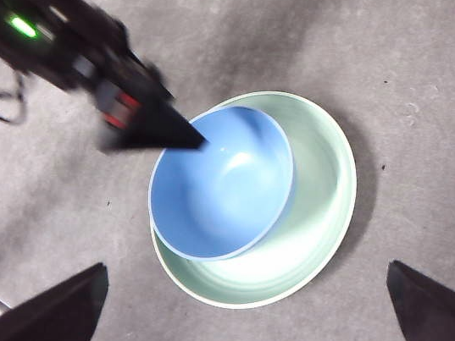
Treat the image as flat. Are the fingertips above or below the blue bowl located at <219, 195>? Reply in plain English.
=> In the image, the fingertips are below the blue bowl located at <219, 195>.
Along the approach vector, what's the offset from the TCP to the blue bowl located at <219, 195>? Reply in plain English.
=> Projected onto the approach axis, the distance from the fingertips to the blue bowl located at <219, 195> comes to 24.2 cm.
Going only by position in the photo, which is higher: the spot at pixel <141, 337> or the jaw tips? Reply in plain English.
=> The jaw tips are higher in the photo.
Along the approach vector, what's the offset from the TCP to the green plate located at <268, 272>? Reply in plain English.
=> Projected onto the approach axis, the distance from the fingertips to the green plate located at <268, 272> comes to 17.5 cm.
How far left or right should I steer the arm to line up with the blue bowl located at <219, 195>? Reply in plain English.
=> To line the gripper up with the blue bowl located at <219, 195>, it needs to move 2.8 cm to the left.
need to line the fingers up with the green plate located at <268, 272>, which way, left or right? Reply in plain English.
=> In this image, the green plate located at <268, 272> sits on the gripper's right.
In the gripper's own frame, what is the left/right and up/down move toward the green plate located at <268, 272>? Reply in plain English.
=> To center the green plate located at <268, 272> on the tool axis, the gripper moves 1.7 cm to the right and 12.0 cm down.
